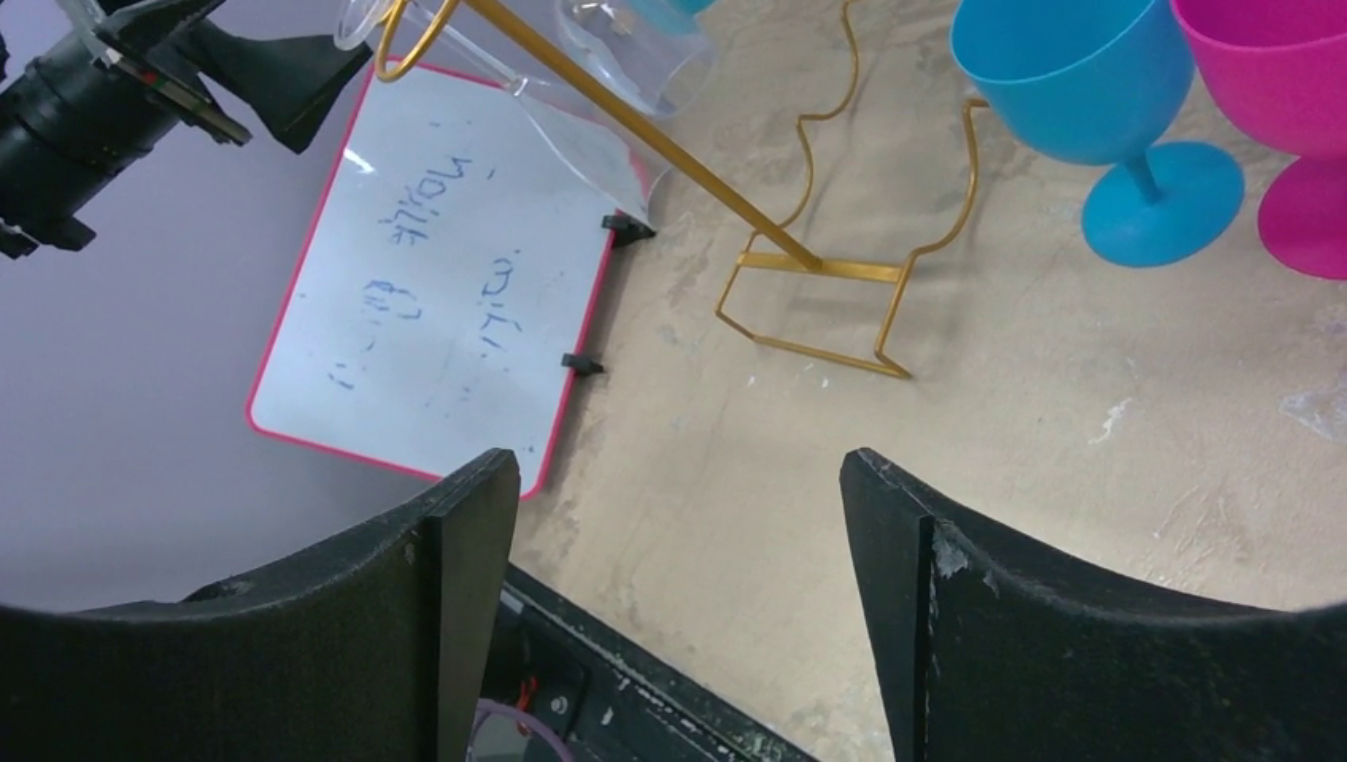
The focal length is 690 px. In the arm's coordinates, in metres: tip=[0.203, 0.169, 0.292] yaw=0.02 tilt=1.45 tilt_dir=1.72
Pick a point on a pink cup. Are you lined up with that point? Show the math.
Pink cup: at (1284, 103)
Where the gripper would land if it went straight down: (1103, 626)
Gap right in the picture ≈ 0.132 m
Gap up in the picture ≈ 0.133 m
Picture right, in the arm's axes = (cos(yaw), sin(yaw)) = (cos(0.02), sin(0.02)) = (1.000, 0.020)
Picture up, in the arm's axes = (-sin(yaw), cos(yaw)) = (-0.020, 1.000)
Move = gap right * picture right + gap up * picture up = 0.132 * (1.000, 0.020) + 0.133 * (-0.020, 1.000) = (0.129, 0.136) m
Goal = tip + move = (0.203, 0.169) + (0.129, 0.136) = (0.332, 0.305) m
Length of the move = sqrt(0.129^2 + 0.136^2) = 0.187 m
Lined up (within 0.02 m)? 0.187 >= 0.02, so no
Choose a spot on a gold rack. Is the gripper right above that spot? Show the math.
Gold rack: at (798, 261)
Where the gripper would land if it went straight down: (1103, 626)
Gap right in the picture ≈ -0.108 m
Gap up in the picture ≈ 0.245 m
Picture right, in the arm's axes = (cos(yaw), sin(yaw)) = (cos(0.02), sin(0.02)) = (1.000, 0.020)
Picture up, in the arm's axes = (-sin(yaw), cos(yaw)) = (-0.020, 1.000)
Move = gap right * picture right + gap up * picture up = -0.108 * (1.000, 0.020) + 0.245 * (-0.020, 1.000) = (-0.113, 0.243) m
Goal = tip + move = (0.203, 0.169) + (-0.113, 0.243) = (0.090, 0.412) m
Length of the move = sqrt((-0.113)^2 + 0.243^2) = 0.268 m
Lined up (within 0.02 m)? 0.268 >= 0.02, so no
